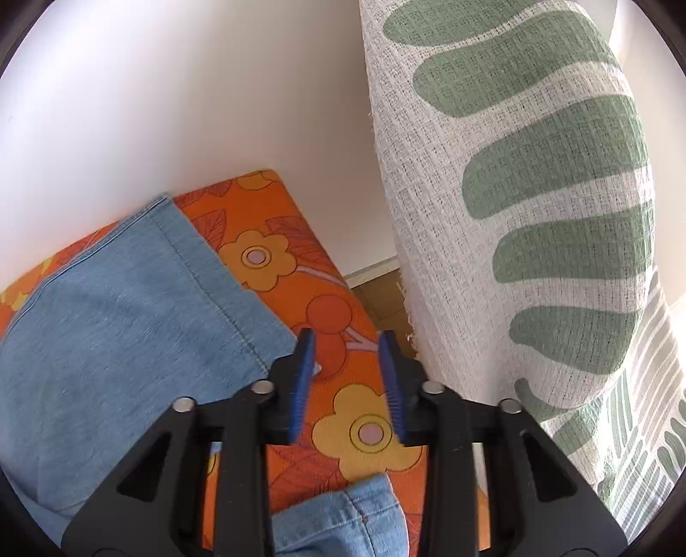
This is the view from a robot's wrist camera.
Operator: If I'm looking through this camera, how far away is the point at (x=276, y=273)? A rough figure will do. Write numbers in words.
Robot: Twenty-two centimetres
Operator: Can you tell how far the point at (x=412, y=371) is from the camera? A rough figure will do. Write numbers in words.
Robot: Nine centimetres
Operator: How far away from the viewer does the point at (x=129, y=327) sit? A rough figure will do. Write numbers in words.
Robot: Sixteen centimetres
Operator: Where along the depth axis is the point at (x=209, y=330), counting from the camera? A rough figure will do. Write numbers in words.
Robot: Seventeen centimetres
